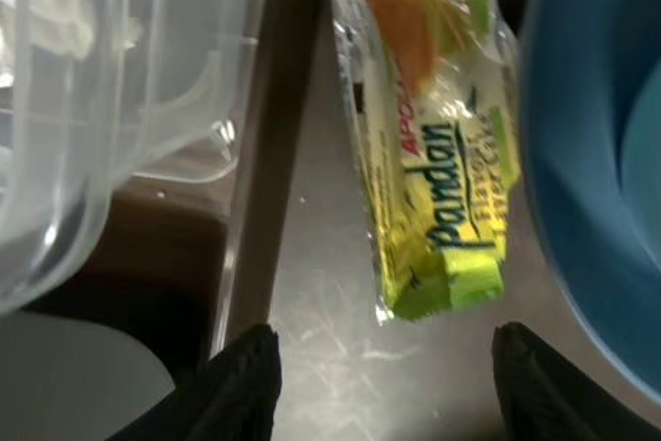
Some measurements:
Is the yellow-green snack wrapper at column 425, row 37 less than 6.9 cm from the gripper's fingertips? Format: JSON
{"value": false}

